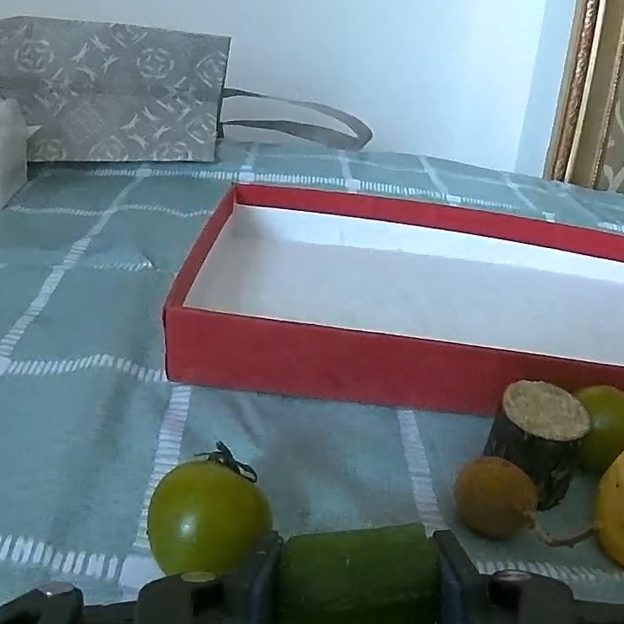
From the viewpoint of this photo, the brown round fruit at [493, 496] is 199mm away.
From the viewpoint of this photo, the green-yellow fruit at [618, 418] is 231mm away.
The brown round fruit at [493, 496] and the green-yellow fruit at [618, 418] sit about 68mm from each other.
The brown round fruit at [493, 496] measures 26mm across.
